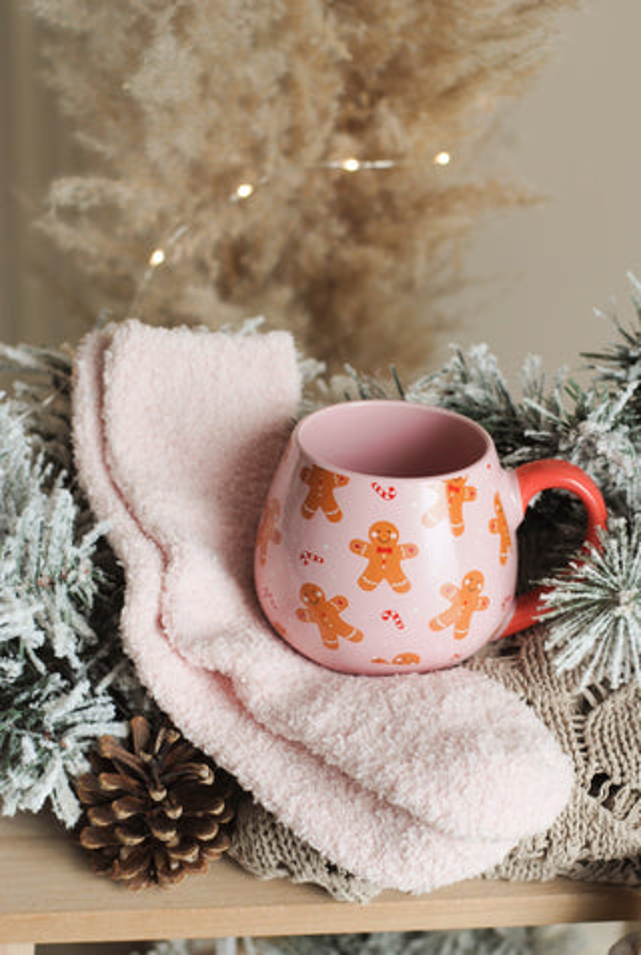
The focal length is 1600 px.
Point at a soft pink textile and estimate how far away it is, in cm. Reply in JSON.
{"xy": [239, 673], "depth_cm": 58.3}
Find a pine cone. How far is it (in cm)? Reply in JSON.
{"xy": [155, 807], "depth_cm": 58.5}
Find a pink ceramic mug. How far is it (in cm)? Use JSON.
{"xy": [399, 537], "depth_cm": 57.4}
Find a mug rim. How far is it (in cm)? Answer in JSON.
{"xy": [397, 405], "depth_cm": 64.4}
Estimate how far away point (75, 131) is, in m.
0.965
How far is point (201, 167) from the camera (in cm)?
94.8
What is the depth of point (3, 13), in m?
0.932
